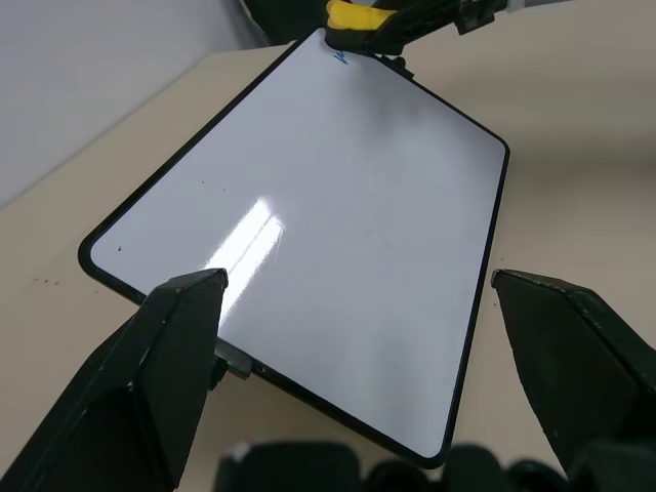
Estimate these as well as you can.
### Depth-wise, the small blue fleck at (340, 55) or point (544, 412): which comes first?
point (544, 412)

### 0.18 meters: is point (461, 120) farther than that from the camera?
yes

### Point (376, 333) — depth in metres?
roughly 0.205 meters

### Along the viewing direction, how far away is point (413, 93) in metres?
roughly 0.327 meters

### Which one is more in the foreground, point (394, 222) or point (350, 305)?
point (350, 305)

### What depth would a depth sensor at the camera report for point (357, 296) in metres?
roughly 0.210 meters

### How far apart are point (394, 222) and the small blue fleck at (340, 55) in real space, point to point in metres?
roughly 0.150 meters

